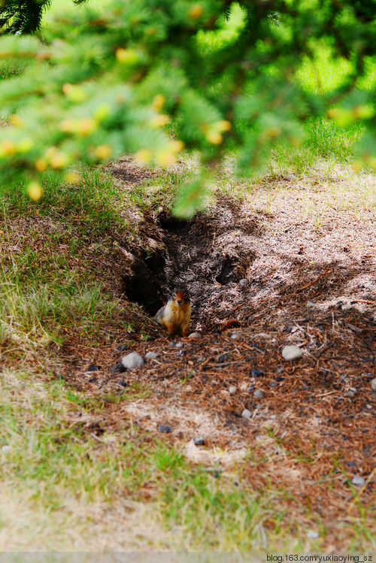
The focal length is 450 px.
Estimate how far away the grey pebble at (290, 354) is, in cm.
306.8
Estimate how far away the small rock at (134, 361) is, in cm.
313.7
